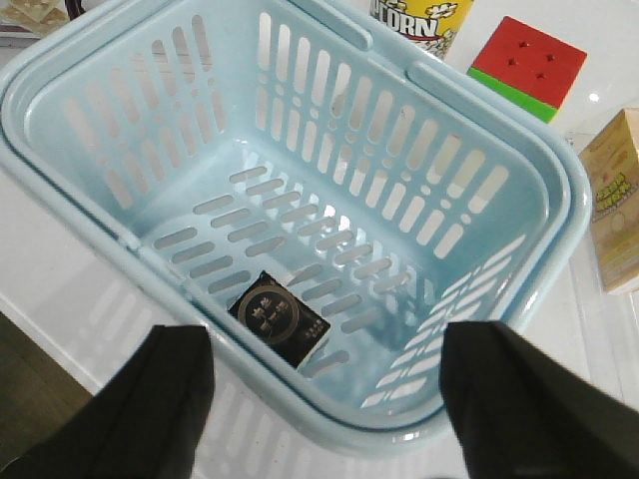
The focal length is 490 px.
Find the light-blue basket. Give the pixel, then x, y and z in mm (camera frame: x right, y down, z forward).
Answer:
(543,180), at (139, -29, 302)

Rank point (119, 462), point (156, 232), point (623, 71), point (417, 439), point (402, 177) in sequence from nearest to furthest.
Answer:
1. point (119, 462)
2. point (417, 439)
3. point (402, 177)
4. point (156, 232)
5. point (623, 71)

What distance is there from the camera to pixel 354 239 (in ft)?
1.50

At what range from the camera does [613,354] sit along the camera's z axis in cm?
43.8

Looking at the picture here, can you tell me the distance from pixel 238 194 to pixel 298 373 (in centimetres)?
27.2

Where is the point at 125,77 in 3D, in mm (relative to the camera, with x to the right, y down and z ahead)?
(-132, -104, 343)

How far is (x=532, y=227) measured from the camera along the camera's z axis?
29.8 centimetres

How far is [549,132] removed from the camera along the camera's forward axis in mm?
300

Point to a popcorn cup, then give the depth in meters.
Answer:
(415, 23), 0.473 meters

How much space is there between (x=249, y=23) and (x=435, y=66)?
154mm

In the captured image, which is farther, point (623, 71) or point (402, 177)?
point (623, 71)

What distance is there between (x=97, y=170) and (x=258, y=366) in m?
0.23

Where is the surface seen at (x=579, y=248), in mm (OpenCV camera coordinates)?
(256, 21, 483)

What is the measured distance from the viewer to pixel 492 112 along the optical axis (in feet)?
1.00

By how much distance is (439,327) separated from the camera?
33.4 cm

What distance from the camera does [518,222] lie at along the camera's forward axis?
32.6cm

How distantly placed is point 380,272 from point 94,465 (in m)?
0.39

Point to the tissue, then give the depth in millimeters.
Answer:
(279, 318), 383 millimeters

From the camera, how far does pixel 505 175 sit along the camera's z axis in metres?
0.33

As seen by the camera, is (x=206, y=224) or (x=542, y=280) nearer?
(x=542, y=280)
